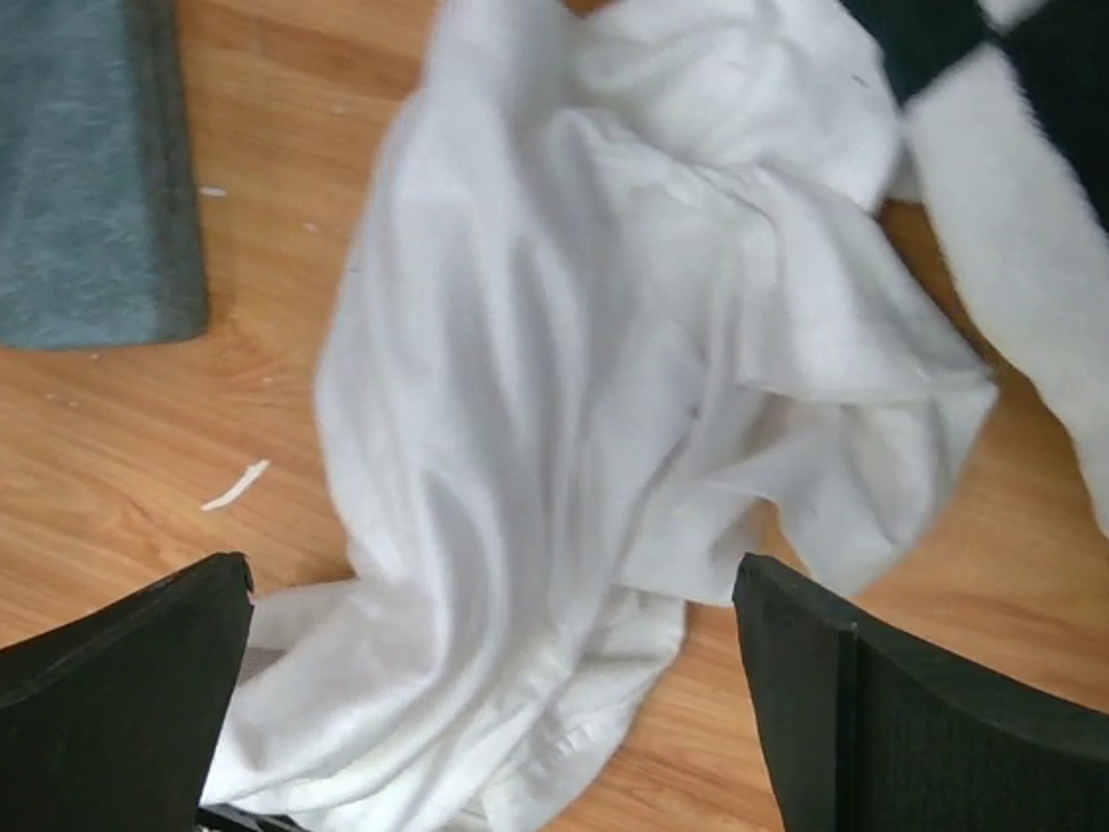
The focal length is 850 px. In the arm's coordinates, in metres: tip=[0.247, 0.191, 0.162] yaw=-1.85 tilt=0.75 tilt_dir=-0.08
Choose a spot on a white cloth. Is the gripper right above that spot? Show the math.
White cloth: at (642, 344)
Going straight down, the gripper lands at: (559, 491)
Offset right in the picture ≈ 0.023 m
Offset up in the picture ≈ 0.041 m
Picture right, in the arm's axes = (cos(yaw), sin(yaw)) = (cos(-1.85), sin(-1.85)) = (-0.276, -0.961)
Picture up, in the arm's axes = (-sin(yaw), cos(yaw)) = (0.961, -0.276)
Move = offset right · picture right + offset up · picture up = 0.023 · (-0.276, -0.961) + 0.041 · (0.961, -0.276) = (0.033, -0.033) m
Goal = tip + move = (0.247, 0.191) + (0.033, -0.033) = (0.280, 0.158) m
Distance to move = √(0.033² + (-0.033)²) = 0.047 m
Lined up (within 0.02 m)? 0.047 ≥ 0.02, so no
